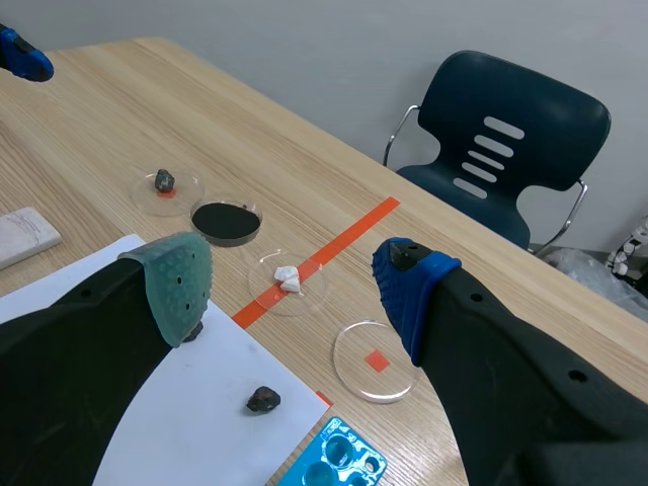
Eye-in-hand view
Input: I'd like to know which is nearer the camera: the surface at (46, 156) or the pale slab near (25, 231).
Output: The nearer one is the pale slab near (25, 231).
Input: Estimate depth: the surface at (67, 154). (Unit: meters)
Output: I'd estimate 0.539 meters.
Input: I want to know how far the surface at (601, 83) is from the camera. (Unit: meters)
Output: 1.225 meters, roughly.
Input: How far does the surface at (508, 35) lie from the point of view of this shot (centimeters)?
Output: The depth is 113.9 centimeters.
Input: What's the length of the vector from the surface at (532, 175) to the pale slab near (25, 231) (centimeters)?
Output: 111.2 centimeters or so.
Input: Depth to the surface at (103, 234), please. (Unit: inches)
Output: Maybe 17.9 inches.
